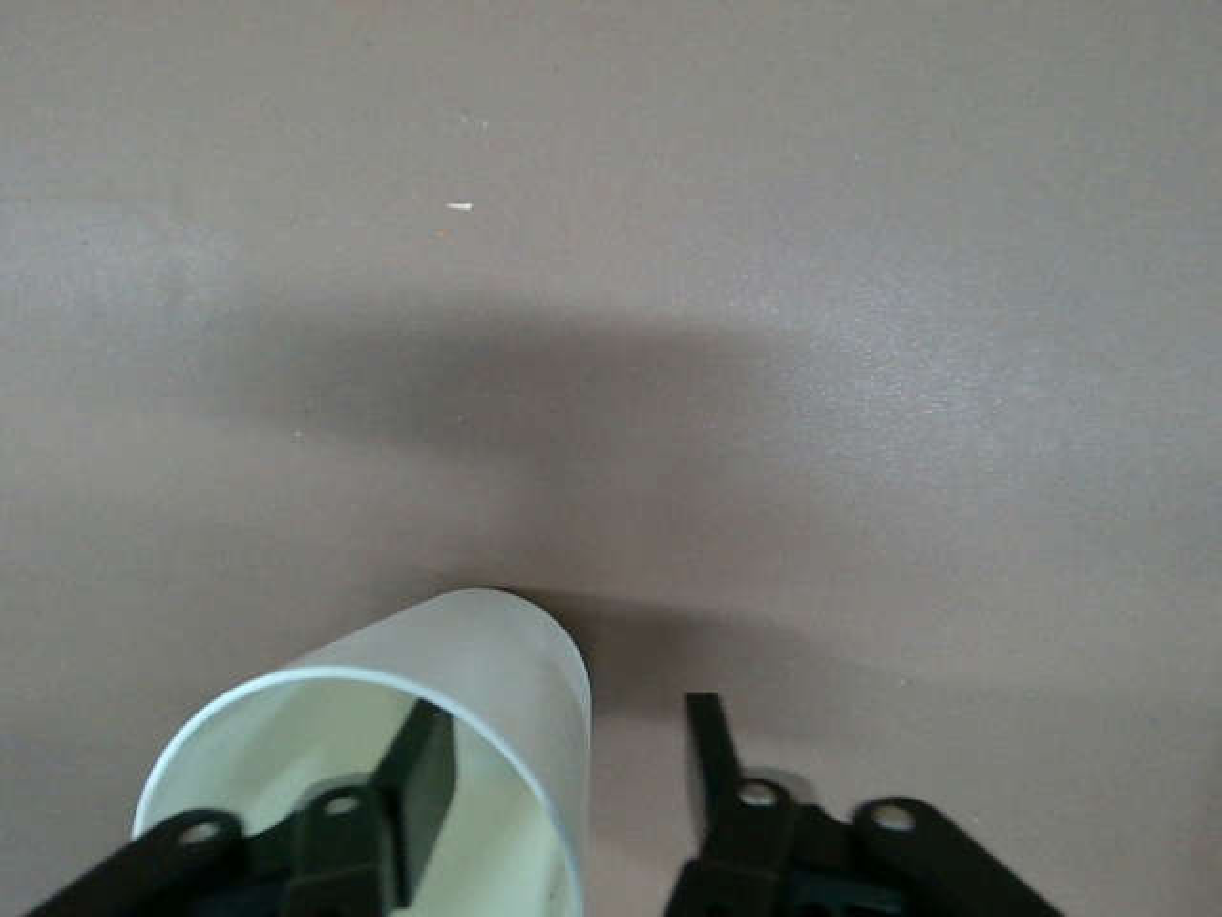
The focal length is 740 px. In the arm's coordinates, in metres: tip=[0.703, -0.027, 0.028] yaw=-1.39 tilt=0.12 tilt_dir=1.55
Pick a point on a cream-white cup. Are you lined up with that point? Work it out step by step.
Cream-white cup: pixel (482, 654)
Spot straight below the gripper: (576, 706)
Offset right in the image ≈ -0.011 m
Offset up in the image ≈ 0.026 m
Image right, in the arm's axes = (cos(yaw), sin(yaw)) = (cos(-1.39), sin(-1.39)) = (0.180, -0.984)
Image up, in the arm's axes = (-sin(yaw), cos(yaw)) = (0.984, 0.180)
Move = offset right * image right + offset up * image up = -0.011 * (0.180, -0.984) + 0.026 * (0.984, 0.180) = (0.024, 0.016) m
New position = tip + move = (0.703, -0.027) + (0.024, 0.016) = (0.727, -0.011) m
Distance to move = sqrt(0.024^2 + 0.016^2) = 0.029 m
Lined up (within 0.02 m)? 0.029 >= 0.02, so no
